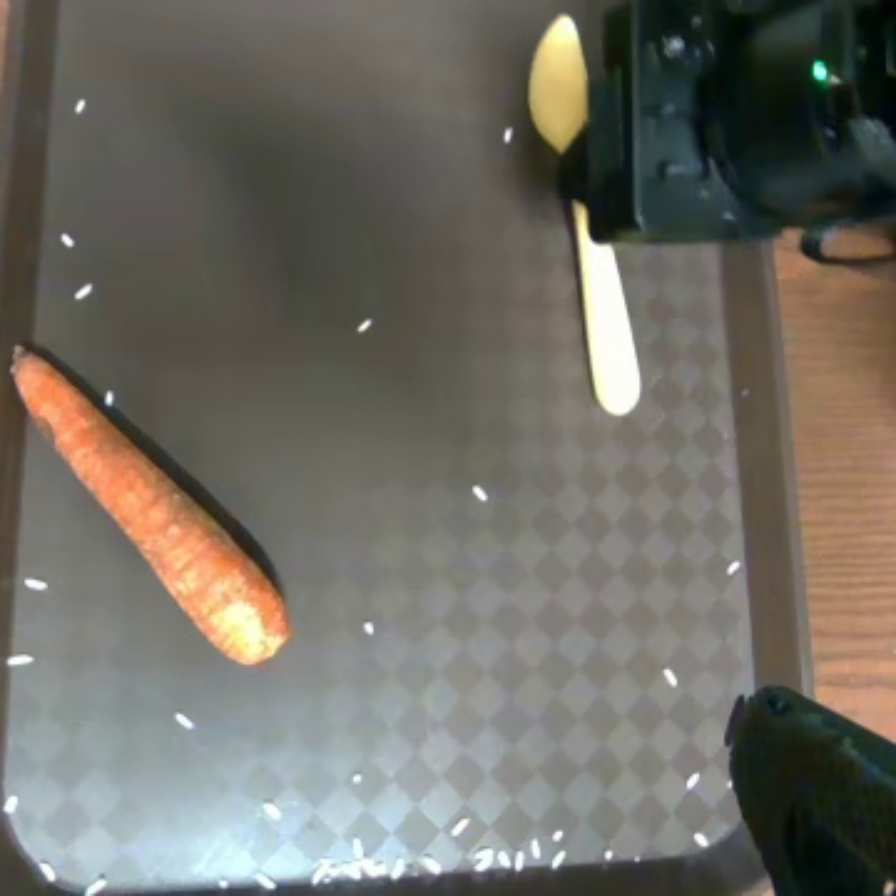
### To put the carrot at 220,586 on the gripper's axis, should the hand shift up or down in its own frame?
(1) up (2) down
(2) down

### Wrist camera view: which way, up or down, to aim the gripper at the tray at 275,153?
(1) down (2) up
(2) up

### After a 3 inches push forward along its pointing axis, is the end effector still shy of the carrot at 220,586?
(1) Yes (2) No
(1) Yes

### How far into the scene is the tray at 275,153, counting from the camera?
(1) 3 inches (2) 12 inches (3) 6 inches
(2) 12 inches

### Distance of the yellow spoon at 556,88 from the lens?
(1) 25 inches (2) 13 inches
(2) 13 inches

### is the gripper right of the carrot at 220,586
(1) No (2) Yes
(2) Yes

